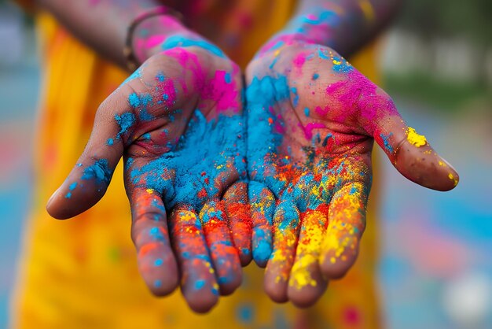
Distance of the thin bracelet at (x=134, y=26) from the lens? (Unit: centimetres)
It's about 52.7 cm away.

